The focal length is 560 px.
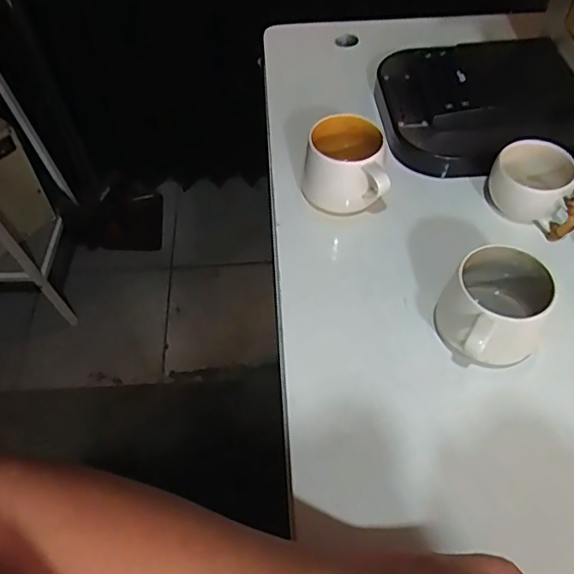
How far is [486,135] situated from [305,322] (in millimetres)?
302

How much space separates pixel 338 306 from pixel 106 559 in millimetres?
317

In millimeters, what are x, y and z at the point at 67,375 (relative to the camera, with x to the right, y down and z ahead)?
(-610, 246, 1543)

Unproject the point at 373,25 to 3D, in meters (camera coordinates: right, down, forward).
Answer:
(0.129, -0.389, 0.826)

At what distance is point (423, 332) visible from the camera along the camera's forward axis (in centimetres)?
52.2

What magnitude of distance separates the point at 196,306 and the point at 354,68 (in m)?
0.972

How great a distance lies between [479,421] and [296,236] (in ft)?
0.842

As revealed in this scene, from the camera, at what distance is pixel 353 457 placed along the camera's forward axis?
443 mm

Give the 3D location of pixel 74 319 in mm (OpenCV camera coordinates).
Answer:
(-618, 93, 1612)

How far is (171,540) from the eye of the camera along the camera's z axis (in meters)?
0.317

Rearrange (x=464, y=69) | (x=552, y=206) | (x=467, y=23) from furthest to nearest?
(x=467, y=23), (x=464, y=69), (x=552, y=206)

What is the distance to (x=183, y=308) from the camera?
1.617 meters

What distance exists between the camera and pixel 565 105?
64.9cm

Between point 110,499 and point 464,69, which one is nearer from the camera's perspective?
point 110,499

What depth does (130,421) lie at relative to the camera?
1520 millimetres

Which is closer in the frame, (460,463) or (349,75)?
(460,463)

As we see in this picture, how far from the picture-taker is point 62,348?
1584 millimetres

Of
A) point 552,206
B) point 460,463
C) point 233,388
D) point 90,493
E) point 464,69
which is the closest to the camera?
point 90,493

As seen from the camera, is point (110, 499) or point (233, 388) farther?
point (233, 388)

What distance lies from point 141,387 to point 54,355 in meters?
0.264

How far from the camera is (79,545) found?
0.967ft

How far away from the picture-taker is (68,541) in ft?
0.961

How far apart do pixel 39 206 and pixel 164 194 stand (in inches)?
20.09
